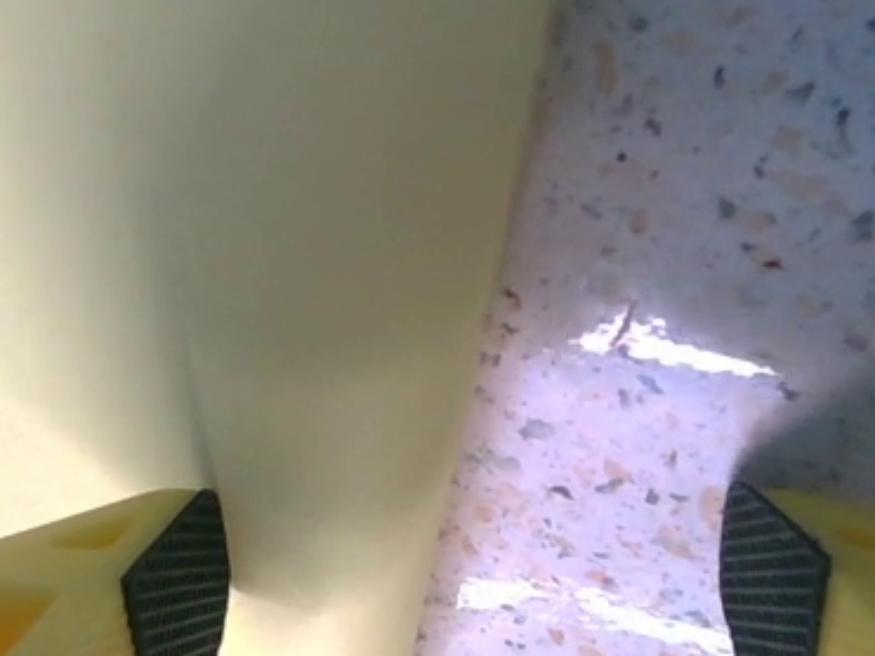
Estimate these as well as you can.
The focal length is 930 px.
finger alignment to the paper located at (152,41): 0.032 metres left; 0.045 metres up
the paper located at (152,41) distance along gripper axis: 0.020 metres
